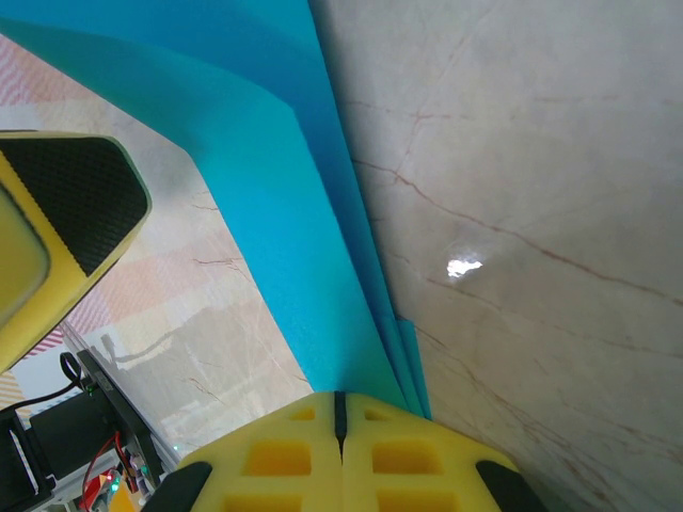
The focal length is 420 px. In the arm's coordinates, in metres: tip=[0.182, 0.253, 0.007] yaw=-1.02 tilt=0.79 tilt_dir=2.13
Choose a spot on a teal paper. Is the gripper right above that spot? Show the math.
Teal paper: at (275, 168)
Spot straight below the gripper: (352, 408)
Gap right in the picture ~ -0.012 m
Gap up in the picture ~ 0.054 m
Picture right, in the arm's axes = (cos(yaw), sin(yaw)) = (cos(-1.02), sin(-1.02)) = (0.523, -0.852)
Picture up, in the arm's axes = (-sin(yaw), cos(yaw)) = (0.852, 0.523)
Move = gap right * picture right + gap up * picture up = -0.012 * (0.523, -0.852) + 0.054 * (0.852, 0.523) = (0.040, 0.038) m
Goal = tip + move = (0.182, 0.253) + (0.040, 0.038) = (0.222, 0.291) m
Distance to move = sqrt(0.040**2 + 0.038**2) = 0.055 m
Lined up (within 0.02 m)? 0.055 >= 0.02, so no
